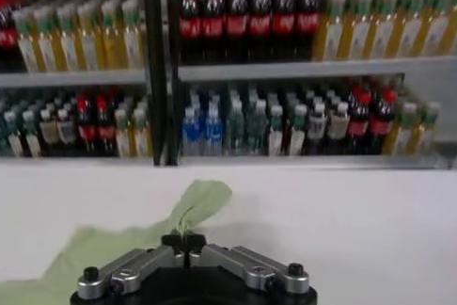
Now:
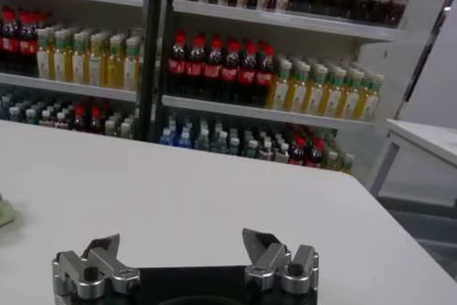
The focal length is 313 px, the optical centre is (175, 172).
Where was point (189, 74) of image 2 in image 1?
[208, 35]
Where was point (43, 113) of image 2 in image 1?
[42, 114]
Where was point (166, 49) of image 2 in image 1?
[174, 6]
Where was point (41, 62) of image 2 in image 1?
[26, 53]
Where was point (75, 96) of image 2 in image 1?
[75, 87]
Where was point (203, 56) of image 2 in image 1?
[223, 6]
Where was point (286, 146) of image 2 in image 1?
[344, 106]
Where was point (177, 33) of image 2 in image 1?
out of view
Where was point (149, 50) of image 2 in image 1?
[153, 13]
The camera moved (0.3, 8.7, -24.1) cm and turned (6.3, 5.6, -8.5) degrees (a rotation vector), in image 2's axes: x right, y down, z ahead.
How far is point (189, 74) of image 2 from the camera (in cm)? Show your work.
In image 1: (208, 35)
Lens distortion: small
Corrected for the turn = (208, 35) rotated by (-6.3, -5.6, 8.5) degrees = (193, 79)
Shift in y = 79 − 74 = 5 px, too small to triangulate
Depth ≈ 126.5 cm
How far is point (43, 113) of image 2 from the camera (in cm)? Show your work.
In image 1: (42, 114)
Lens distortion: small
Corrected for the turn = (42, 114) rotated by (-6.3, -5.6, 8.5) degrees = (15, 125)
Shift in x = 15 − 43 = -28 px
Pixels from centre = 15 − 175 = -160 px
Depth = (focal length × move right − pixels from centre × move ahead) ÷ shift = (313 × 0.3 − (-160) × (-24.1)) ÷ (-28) = (93.9 − 3856) ÷ (-28) = -3762.1 ÷ (-28) = 134.4 cm
